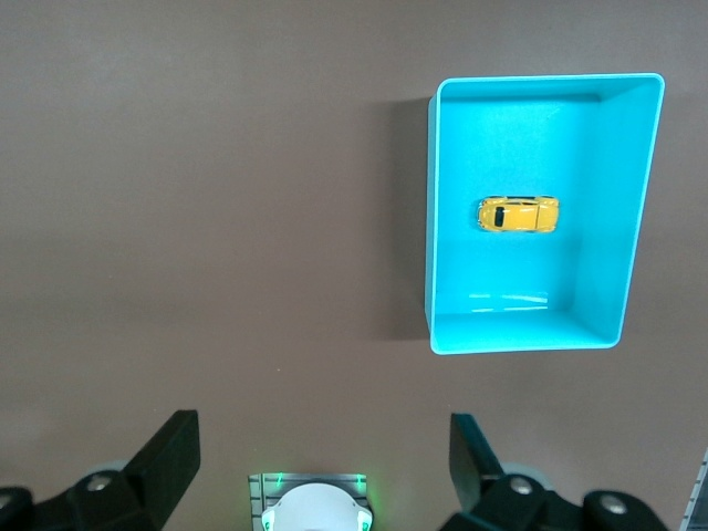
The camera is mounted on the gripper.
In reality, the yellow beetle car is 0.045 m wide.
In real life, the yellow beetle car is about 0.103 m long.
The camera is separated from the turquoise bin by 0.557 m.
